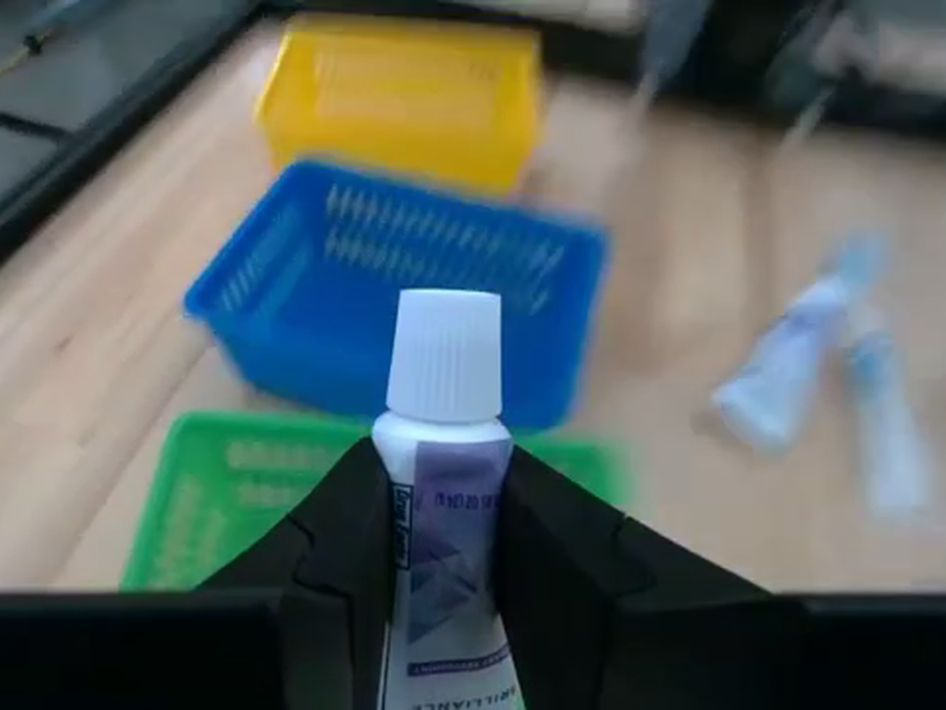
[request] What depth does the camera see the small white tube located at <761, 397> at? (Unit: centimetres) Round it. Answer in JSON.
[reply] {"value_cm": 29}
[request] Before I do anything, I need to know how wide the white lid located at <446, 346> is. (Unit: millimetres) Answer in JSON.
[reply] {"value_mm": 16}
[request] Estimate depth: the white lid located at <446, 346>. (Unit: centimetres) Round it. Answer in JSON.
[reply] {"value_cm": 10}
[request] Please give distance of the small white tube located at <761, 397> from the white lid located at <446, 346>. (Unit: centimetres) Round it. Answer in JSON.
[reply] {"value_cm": 25}
